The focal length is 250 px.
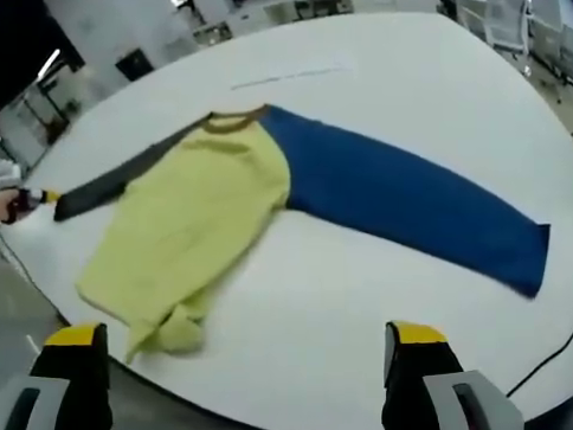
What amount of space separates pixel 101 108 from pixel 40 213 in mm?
900

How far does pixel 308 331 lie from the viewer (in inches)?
7.60

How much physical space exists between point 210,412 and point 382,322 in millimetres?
169

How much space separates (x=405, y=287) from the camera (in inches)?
7.55

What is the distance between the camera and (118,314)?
0.782ft

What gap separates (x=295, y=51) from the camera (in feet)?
1.900

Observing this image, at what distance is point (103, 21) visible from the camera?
1660mm

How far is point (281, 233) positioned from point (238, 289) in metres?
0.071

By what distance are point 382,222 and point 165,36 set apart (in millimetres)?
3120

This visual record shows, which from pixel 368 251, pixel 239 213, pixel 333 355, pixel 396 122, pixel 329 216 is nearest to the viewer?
pixel 333 355

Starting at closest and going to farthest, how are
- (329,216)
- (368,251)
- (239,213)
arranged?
(368,251) < (329,216) < (239,213)

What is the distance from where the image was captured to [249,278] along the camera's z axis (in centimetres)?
23.6

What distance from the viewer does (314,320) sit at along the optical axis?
19.7 cm

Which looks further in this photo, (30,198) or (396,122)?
(30,198)

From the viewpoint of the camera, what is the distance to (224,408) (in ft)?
0.536

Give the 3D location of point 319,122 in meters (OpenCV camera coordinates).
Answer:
(0.050, -0.133, 0.347)

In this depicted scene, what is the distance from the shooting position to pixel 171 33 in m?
2.010

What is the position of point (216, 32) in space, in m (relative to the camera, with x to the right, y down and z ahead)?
(-0.947, -2.801, 2.993)

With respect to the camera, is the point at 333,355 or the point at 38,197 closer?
the point at 333,355

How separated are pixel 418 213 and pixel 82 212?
23.94 inches

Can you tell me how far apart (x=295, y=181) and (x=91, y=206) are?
438 millimetres

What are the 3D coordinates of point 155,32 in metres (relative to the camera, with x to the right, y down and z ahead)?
(-1.425, -2.180, 2.079)
